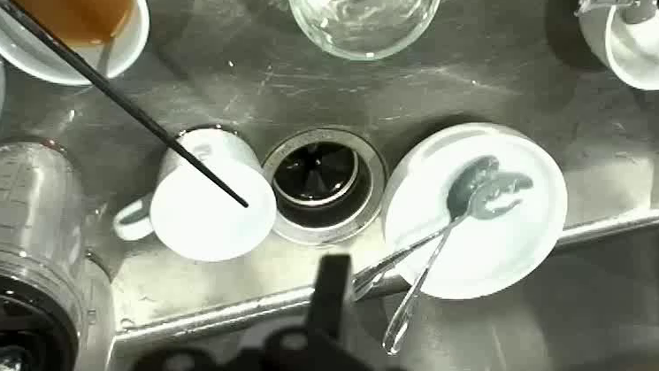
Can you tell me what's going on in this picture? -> Seen from above, white dishes, clear containers, a dark stick and some cutlery are gathered around a drain in a metal sink.
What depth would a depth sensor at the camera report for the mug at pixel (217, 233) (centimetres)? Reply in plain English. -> 55.2 centimetres from the camera.
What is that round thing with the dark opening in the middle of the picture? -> It is a sink drain with a metal rim.
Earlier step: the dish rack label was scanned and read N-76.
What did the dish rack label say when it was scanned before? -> N-76
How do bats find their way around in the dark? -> Many bats use echolocation, making calls and listening for the echoes.
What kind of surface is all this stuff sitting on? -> A shiny metal sink area
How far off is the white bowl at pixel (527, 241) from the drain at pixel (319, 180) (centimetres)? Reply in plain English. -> Close to 21.4 centimetres.
